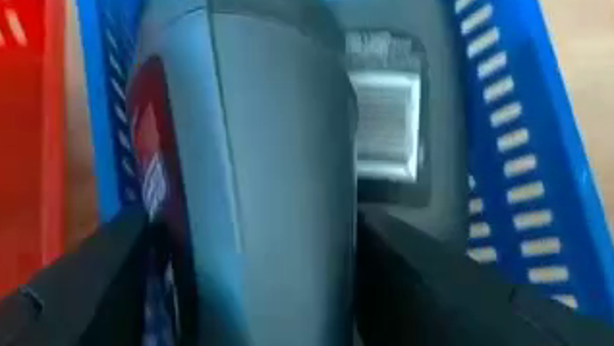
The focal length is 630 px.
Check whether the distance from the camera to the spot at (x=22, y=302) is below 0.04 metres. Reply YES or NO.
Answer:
NO
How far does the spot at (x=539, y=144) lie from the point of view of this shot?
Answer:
~0.169 metres
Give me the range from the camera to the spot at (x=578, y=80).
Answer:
~0.236 metres
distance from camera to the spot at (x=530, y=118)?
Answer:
~0.171 metres
